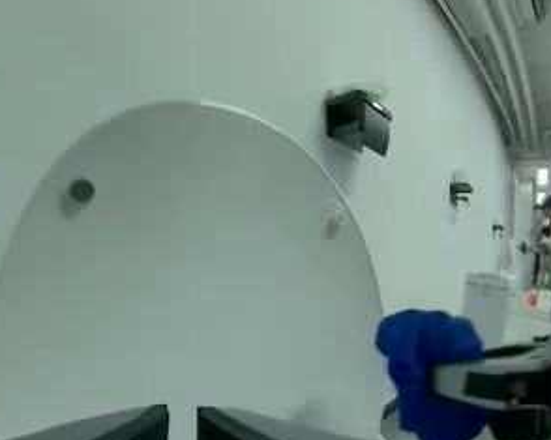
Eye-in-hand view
- pixel 278,72 observed depth: 67.0 centimetres
- pixel 173,72 camera depth: 48.5 centimetres
- Distance (pixel 411,188, pixel 173,72): 99.8 centimetres
